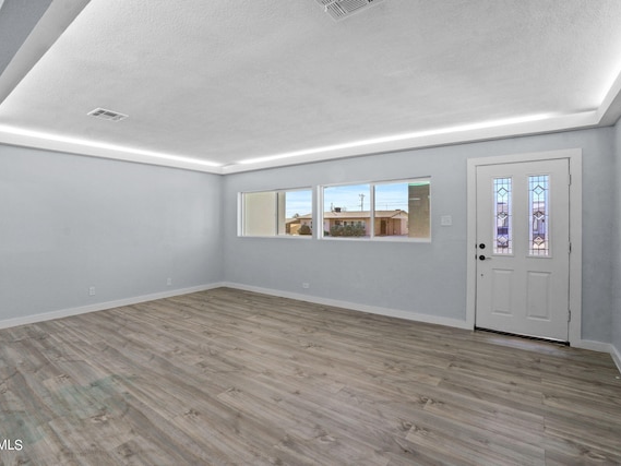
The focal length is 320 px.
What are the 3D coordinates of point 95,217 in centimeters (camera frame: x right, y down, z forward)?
(-341, -24, 493)

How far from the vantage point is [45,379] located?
8.89ft

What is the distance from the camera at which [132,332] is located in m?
3.97

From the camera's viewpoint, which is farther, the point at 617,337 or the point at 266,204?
the point at 266,204

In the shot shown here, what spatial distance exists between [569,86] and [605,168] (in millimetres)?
1226

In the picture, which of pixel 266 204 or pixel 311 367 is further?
pixel 266 204

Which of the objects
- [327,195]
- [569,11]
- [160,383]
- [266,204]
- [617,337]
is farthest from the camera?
[266,204]

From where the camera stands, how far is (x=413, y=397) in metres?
2.58

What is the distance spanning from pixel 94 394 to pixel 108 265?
3.12 meters

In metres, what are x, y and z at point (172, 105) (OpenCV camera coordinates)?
(-1.43, -1.32, 3.25)

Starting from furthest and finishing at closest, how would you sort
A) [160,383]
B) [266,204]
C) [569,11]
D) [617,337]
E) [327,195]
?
[266,204] → [327,195] → [617,337] → [160,383] → [569,11]

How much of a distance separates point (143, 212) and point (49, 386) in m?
3.50

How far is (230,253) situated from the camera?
6946 mm

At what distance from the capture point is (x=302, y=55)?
2.33m

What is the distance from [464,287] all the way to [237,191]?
4.64 meters

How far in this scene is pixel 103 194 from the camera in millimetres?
5018

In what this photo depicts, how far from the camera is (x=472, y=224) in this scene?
4254mm

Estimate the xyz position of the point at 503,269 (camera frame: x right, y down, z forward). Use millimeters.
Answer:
(2369, 443, 4093)

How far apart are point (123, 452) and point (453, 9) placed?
3221 mm

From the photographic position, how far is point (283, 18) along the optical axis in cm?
192

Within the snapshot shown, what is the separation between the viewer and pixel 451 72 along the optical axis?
265 cm

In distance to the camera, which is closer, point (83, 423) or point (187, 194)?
point (83, 423)

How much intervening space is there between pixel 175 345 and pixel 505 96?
427 centimetres
